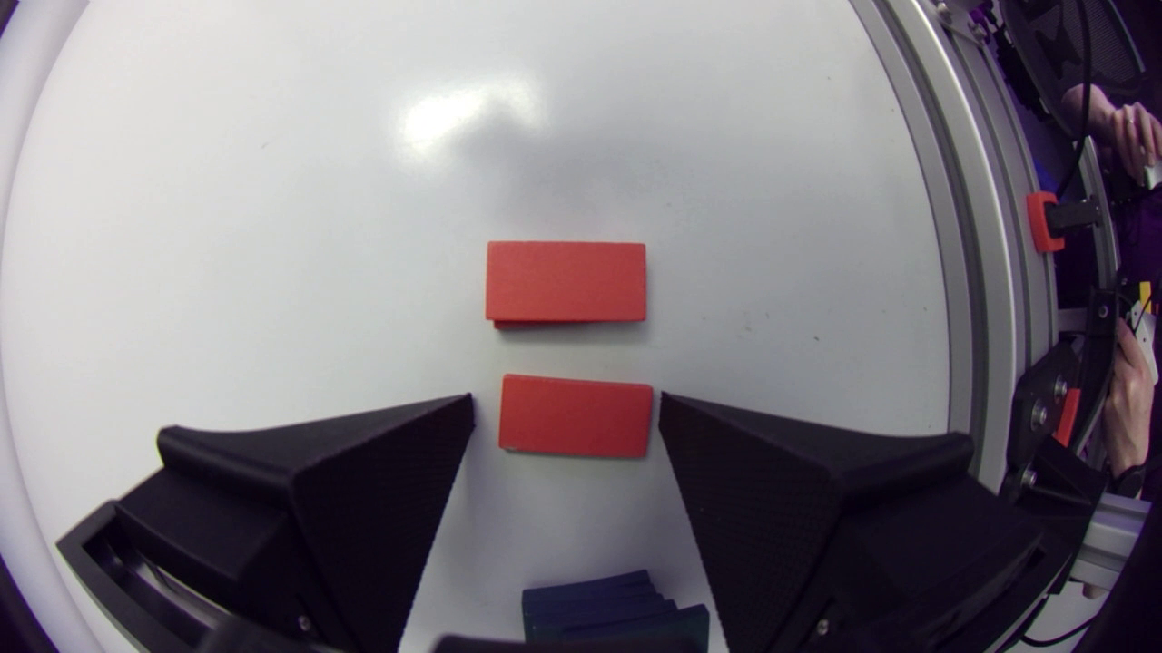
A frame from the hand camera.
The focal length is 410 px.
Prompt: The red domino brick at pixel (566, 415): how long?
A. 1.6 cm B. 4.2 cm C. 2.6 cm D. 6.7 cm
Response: B

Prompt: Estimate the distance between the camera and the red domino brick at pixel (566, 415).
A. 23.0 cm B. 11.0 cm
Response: B

